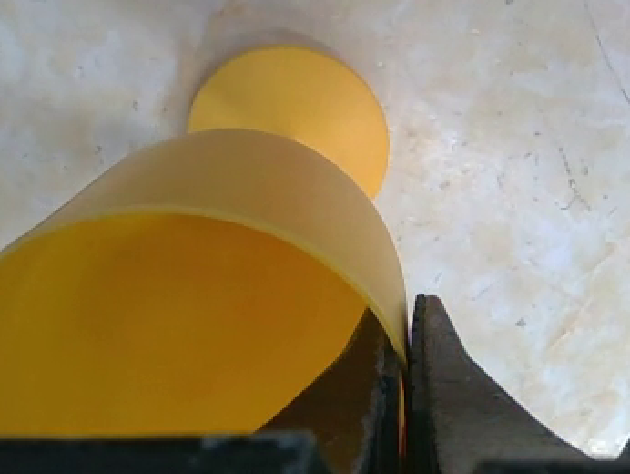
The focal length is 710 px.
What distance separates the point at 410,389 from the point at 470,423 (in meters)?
0.02

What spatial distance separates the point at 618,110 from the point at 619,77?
1.4cm

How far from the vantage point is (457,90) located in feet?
0.91

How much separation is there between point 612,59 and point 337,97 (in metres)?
0.12

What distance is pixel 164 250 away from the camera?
0.573 feet

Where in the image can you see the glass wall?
(142, 314)

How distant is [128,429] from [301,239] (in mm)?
78

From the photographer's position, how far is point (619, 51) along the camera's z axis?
0.901 ft

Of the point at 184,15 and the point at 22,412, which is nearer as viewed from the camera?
the point at 22,412

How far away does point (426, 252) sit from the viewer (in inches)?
11.79

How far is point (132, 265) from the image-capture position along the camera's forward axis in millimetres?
170

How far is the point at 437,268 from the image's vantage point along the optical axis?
30.3 cm

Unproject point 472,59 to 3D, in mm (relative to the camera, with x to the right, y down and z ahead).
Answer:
(62, -70, 273)

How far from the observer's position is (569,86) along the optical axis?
0.28 meters

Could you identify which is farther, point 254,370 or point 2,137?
point 2,137

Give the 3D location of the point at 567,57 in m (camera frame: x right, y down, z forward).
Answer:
(0.101, -0.072, 0.274)

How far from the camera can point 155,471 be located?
35 mm

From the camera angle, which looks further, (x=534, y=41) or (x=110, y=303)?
(x=534, y=41)
